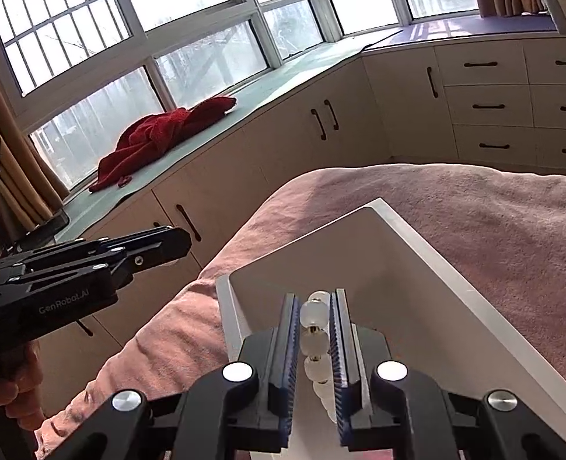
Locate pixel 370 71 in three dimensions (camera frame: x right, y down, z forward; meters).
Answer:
(0.368, -0.684, 1.410)

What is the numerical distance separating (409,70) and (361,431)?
58.03 inches

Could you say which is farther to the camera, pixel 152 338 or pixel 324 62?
pixel 324 62

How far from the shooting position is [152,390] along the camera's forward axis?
15.91 inches

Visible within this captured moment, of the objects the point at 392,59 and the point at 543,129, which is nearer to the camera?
the point at 543,129

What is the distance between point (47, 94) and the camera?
1160mm

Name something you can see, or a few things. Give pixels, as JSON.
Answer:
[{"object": "white bead bracelet", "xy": [316, 351]}]

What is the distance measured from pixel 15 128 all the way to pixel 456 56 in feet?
5.409

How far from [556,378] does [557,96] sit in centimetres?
121.3

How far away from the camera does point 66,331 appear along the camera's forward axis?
829 millimetres

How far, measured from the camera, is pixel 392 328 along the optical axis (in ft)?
1.089

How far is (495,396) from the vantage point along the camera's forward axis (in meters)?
0.060

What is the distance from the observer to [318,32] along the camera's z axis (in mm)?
2080

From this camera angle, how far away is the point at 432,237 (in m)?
0.385

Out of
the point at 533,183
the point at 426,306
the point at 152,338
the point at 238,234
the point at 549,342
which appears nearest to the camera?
the point at 549,342

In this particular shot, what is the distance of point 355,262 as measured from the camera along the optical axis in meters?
0.374

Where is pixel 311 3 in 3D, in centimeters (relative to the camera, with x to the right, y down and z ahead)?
(15.4, -145.5, 197.6)

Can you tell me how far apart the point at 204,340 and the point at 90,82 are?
134.2 cm
